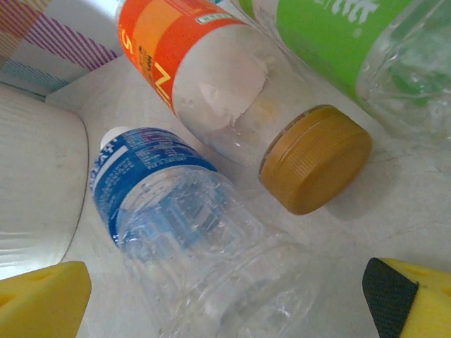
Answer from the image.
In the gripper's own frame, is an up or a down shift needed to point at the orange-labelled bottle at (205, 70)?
up

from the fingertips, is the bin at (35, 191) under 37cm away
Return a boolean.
true

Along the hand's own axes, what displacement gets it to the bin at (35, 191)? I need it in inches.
left: 7.4in, then down: 2.6in, then forward: 6.5in

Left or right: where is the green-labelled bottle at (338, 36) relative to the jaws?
right

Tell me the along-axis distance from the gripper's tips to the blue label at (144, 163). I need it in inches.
approx. 1.9in

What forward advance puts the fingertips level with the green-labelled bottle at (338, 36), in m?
approx. 0.017m

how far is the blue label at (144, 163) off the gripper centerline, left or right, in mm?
left: 38mm

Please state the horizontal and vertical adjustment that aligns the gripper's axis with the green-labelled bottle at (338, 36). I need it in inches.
right: 1.2in, then up: 2.8in

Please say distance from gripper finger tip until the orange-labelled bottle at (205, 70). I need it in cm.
approx. 8.0cm

